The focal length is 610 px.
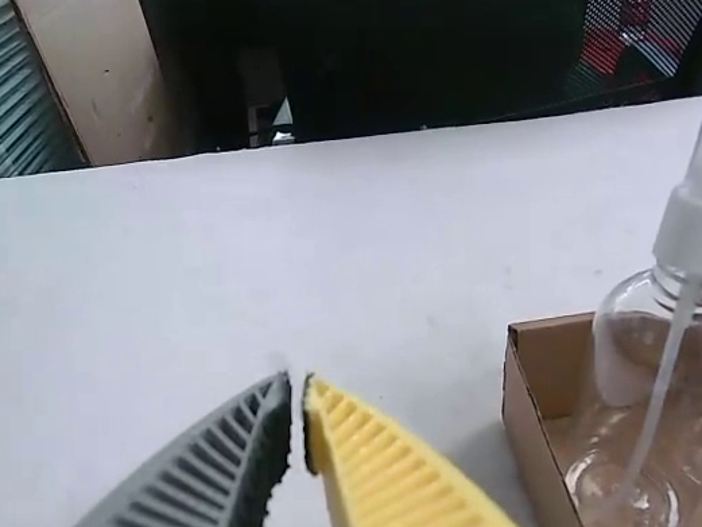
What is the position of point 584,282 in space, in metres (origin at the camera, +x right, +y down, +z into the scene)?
(0.120, 0.010, 0.316)

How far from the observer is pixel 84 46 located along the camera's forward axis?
100.4cm

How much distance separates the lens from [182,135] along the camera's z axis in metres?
1.397

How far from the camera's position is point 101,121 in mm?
1048

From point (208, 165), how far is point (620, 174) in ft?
0.951

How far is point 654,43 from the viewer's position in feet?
1.941

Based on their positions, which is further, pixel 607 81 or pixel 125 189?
pixel 607 81

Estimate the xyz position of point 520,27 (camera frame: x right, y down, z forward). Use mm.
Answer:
(159, -221, 575)

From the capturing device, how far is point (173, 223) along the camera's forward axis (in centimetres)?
40.8

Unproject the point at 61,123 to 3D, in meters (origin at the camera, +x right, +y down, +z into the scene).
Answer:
(-0.458, -0.221, 0.954)

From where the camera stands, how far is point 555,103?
2.076ft

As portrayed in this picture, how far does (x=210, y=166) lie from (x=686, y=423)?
0.372 meters

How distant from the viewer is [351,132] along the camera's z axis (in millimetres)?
666

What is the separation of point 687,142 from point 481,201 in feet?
0.476

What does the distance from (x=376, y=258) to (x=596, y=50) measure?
0.387m

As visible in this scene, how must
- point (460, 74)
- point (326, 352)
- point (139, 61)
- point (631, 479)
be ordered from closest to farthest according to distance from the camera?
point (631, 479) < point (326, 352) < point (460, 74) < point (139, 61)

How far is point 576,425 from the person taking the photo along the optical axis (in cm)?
22.9

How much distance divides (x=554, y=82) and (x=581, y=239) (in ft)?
1.094

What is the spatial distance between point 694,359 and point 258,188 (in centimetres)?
32.3

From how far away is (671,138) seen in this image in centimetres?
41.1

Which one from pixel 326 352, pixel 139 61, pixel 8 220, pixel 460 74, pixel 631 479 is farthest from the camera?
pixel 139 61

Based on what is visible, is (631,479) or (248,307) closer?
(631,479)

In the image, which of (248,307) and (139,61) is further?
(139,61)
